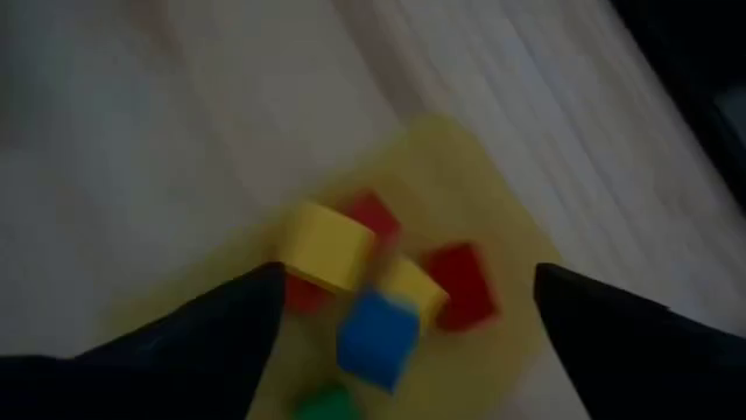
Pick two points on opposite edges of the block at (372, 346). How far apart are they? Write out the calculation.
Actual size ≈ 3.8 cm
Edges: (358, 377), (393, 303)
Apparent size = √((393 - 358)² + (377 - 303)²) = 82 px
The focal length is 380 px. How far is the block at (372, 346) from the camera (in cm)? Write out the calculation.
Distance = focal length · actual size / apparent size = 380 · 3.8 / 82 = 17.6 cm
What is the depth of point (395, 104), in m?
0.265
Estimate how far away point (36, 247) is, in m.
0.184
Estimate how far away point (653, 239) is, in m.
0.310
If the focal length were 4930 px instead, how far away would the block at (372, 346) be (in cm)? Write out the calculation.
Distance = focal length · actual size / apparent size = 4930 · 3.8 / 82 = 228.5 cm
